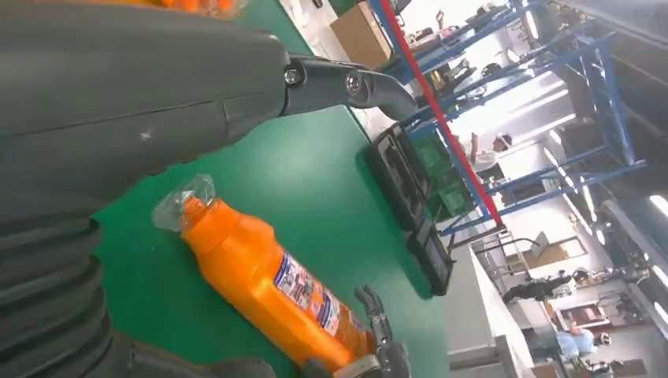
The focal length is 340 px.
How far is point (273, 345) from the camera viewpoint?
36.8 centimetres

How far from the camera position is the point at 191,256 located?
323 mm

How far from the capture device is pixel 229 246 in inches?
11.58

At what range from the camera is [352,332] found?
1.252 ft

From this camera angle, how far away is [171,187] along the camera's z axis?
0.332 metres

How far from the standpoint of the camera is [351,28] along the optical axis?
1.064 meters

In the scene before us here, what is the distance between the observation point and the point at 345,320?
0.380 metres

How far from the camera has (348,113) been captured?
0.916 metres

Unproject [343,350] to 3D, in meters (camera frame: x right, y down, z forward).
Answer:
(0.011, 0.166, 0.355)

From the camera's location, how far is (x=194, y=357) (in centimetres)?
28.6
